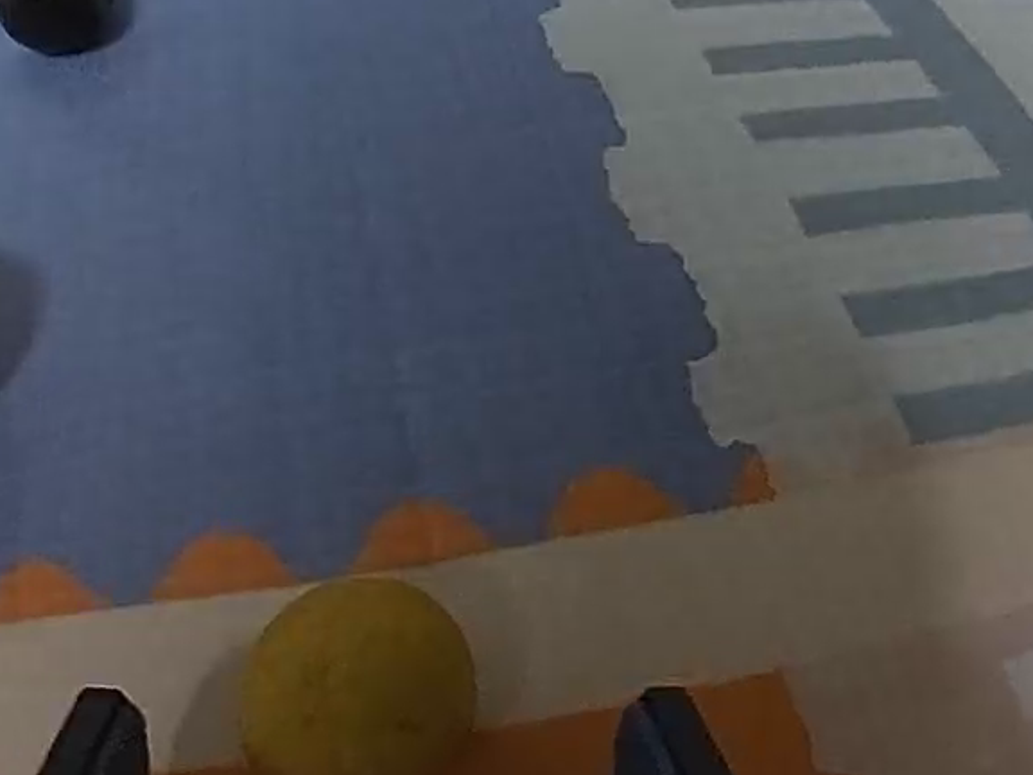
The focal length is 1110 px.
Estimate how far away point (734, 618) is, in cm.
14.1
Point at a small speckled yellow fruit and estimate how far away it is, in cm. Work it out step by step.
Position in the image: (359, 682)
Endpoints: (269, 623), (443, 764)
Size in the image = √((443 - 269)² + (764 - 623)²) = 224 px
Real size ≈ 2.5 cm
Depth = focal length × real size / size in the image = 1110 × 2.5 / 224 = 12.4 cm
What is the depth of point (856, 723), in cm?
13.0
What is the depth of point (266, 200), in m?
0.20
